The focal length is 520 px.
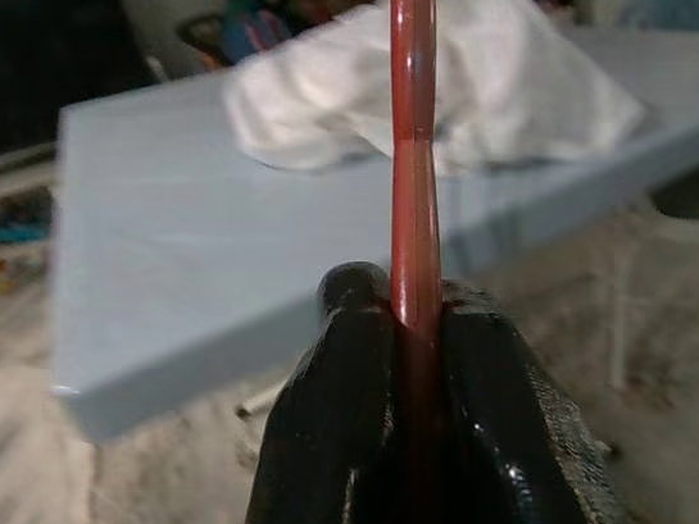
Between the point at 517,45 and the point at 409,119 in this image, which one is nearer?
the point at 409,119

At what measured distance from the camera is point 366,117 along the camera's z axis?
1.348 feet

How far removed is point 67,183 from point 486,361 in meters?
0.596

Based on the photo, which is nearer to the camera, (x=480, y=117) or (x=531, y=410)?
(x=531, y=410)

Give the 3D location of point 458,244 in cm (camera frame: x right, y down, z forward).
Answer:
(7.0, -1.2, 33.1)

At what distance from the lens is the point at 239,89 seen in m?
0.467

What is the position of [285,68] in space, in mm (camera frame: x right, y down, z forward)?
(-55, -166, 449)

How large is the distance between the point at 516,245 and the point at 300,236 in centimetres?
15.0

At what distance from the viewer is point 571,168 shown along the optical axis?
39.0 cm

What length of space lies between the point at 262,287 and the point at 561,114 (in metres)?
0.259

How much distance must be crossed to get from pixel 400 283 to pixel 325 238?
28.7cm

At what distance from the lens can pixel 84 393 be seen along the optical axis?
272 mm

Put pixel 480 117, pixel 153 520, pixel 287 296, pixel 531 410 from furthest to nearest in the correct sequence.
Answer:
1. pixel 153 520
2. pixel 480 117
3. pixel 287 296
4. pixel 531 410

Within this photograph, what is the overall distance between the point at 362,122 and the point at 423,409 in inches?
14.43

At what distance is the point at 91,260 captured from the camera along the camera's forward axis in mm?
402

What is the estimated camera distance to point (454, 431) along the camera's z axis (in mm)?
62

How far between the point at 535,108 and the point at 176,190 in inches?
12.78

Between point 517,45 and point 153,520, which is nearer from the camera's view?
point 517,45

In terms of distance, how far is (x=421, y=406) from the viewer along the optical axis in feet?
0.235

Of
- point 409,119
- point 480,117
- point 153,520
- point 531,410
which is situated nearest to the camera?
point 531,410

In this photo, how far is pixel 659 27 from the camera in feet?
3.139

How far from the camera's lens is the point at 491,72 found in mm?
388

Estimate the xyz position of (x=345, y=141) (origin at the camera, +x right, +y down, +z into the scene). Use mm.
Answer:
(-3, -98, 424)
